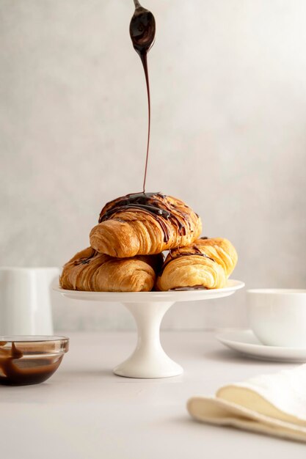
(1) Which of the two, the cake stand pedestal base or the golden baked croissant at (144, 225), is bigger when measured along its longest axis? Answer in a sentence.
Solution: Physically, out of the golden baked croissant at (144, 225) and the cake stand pedestal base, the larger is the golden baked croissant.
(2) Please estimate the real-world length of the stack of croissant at (145, 247), taking its longest visible dimension. I need it in centimeters. Answer in a sentence.
Solution: The estimated length of the stack of croissant at (145, 247) is 19.2 cm.
(3) From where this photo was taken, how far away is the golden baked croissant at (144, 225)? I need it in centimeters. Answer in a sentence.
Solution: The camera sees the golden baked croissant at (144, 225) at a depth of 106.7 cm.
